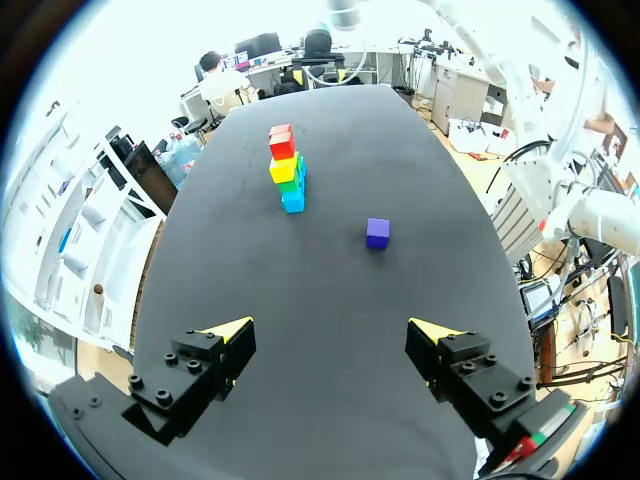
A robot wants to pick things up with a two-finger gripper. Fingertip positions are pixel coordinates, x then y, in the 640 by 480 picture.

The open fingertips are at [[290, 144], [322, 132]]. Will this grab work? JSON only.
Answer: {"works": false, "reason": "finger_hits_object"}

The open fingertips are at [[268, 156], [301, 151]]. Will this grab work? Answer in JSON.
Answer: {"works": true}

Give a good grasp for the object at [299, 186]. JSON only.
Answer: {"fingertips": [[267, 154], [301, 147]]}

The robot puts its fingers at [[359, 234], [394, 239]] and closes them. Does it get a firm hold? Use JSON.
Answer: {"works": true}

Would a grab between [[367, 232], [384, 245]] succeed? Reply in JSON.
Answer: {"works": false, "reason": "too_narrow"}

